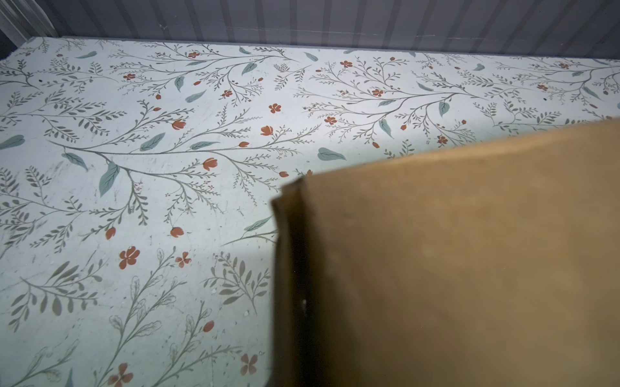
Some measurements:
What's the camera's distance to point [123, 287]?
[A] 12.7 in
[B] 23.9 in
[C] 6.7 in
[D] 45.2 in
=> [C] 6.7 in
Distance of point [123, 287] relative to point [471, 134]?
[A] 15.4 in
[B] 45.5 in
[C] 26.5 in
[D] 8.9 in
=> [A] 15.4 in
In the actual world, point [254, 35] is how far from point [110, 302]?
[A] 28.2 in
[B] 9.5 in
[C] 5.5 in
[D] 16.3 in
=> [D] 16.3 in
